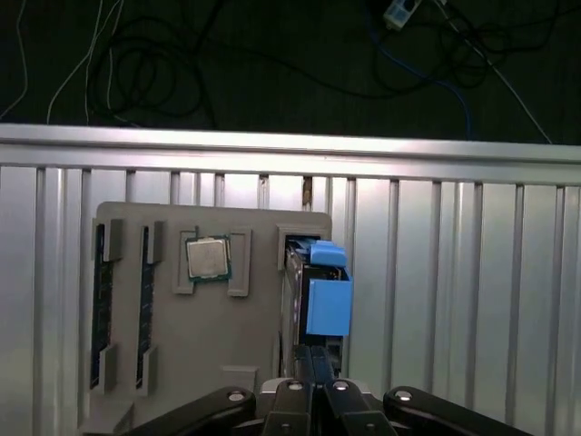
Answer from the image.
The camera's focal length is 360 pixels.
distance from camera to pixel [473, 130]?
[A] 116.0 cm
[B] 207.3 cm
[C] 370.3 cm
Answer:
A
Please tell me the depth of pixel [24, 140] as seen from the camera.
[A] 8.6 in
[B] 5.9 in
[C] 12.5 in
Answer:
C
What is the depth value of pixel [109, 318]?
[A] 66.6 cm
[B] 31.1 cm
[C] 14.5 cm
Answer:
B
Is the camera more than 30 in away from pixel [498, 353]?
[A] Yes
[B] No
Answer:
B
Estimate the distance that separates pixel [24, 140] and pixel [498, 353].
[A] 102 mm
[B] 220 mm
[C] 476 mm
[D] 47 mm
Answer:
C
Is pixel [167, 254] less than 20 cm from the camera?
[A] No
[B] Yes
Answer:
A
